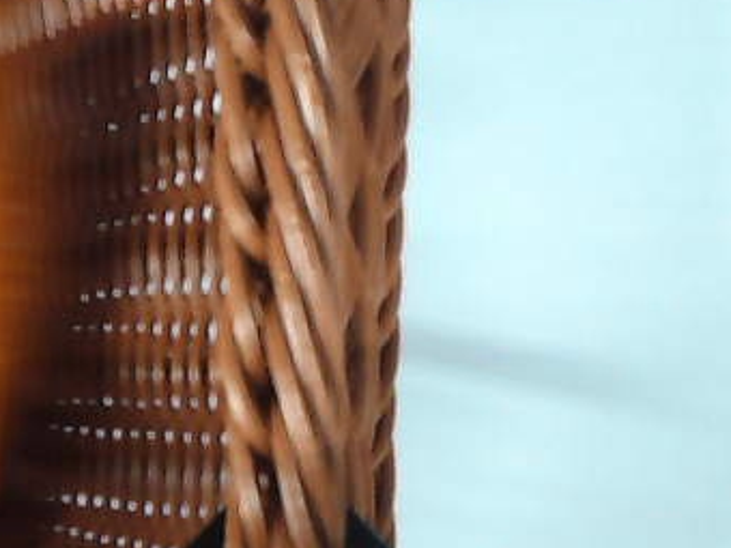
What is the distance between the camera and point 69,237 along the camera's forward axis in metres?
0.217

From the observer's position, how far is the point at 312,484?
10.4 centimetres

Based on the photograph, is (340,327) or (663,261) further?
(663,261)

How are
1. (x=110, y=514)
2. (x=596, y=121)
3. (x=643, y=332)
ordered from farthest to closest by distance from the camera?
(x=596, y=121), (x=643, y=332), (x=110, y=514)

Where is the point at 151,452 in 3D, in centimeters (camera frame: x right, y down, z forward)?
(-4.4, 3.7, 19.7)

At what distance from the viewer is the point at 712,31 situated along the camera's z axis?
29.3 cm

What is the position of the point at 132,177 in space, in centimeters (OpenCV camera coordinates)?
(-5.1, -2.1, 20.9)

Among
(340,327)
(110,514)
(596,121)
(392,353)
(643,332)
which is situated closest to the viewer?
(340,327)

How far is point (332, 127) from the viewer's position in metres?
0.107

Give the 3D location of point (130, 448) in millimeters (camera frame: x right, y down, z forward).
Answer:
(-50, 37, 201)

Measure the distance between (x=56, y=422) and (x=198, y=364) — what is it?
0.044 meters

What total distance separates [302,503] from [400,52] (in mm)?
64

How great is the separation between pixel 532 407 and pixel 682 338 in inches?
1.81

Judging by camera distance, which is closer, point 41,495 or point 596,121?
point 41,495

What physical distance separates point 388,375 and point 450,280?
0.184 m

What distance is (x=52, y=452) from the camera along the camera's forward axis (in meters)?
0.213

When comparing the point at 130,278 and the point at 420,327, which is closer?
the point at 130,278

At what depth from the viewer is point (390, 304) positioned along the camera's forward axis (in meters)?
0.132

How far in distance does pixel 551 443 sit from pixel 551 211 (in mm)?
71

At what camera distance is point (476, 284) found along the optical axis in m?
0.311

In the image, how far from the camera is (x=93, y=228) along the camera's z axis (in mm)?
214

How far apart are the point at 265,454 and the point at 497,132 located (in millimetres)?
233

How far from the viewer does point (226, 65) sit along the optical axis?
0.363 feet
